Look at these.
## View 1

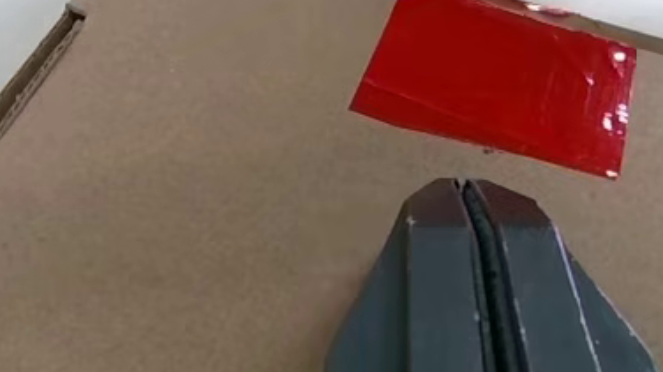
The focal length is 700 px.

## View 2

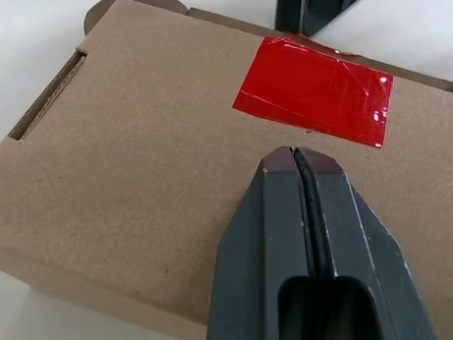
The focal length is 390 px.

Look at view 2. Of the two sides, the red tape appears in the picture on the right.
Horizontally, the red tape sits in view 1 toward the right.
